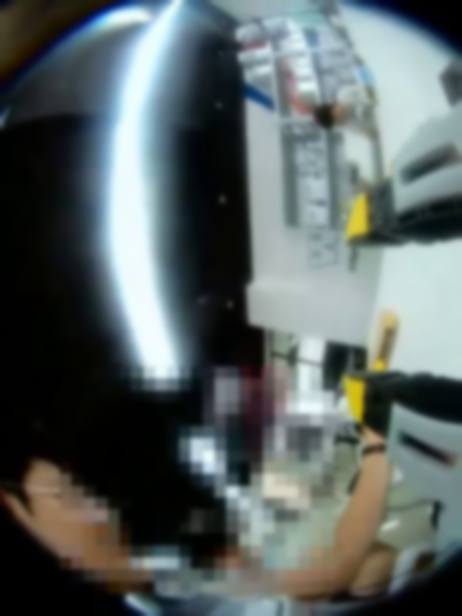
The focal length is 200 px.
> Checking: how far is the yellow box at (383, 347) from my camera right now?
0.67 metres.
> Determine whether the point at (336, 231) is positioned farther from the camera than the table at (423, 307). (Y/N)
Y.
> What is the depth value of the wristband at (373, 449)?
0.32 metres.
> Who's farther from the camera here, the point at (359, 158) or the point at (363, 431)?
The point at (359, 158).
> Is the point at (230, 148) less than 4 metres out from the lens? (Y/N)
Y.
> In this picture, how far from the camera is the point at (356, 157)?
1.63 metres.
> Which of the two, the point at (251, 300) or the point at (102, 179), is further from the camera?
The point at (251, 300).
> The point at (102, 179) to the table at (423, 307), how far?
2.33 metres.
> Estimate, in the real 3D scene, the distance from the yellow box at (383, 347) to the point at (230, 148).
3.45 metres.
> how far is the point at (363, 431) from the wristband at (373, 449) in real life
0.06 metres.
